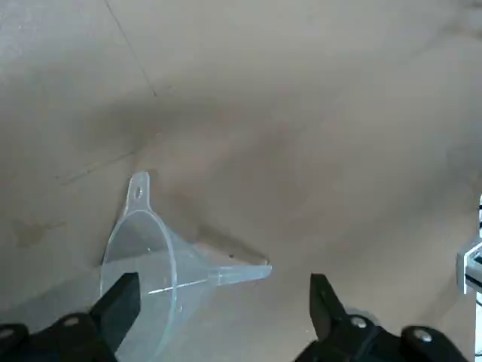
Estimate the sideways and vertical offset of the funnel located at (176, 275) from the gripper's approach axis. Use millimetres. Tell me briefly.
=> It's 43 mm to the left and 27 mm down.
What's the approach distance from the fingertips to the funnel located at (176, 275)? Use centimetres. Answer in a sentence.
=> Moving straight along its axis, the tool tip reaches the level of the funnel located at (176, 275) after 6.3 cm.
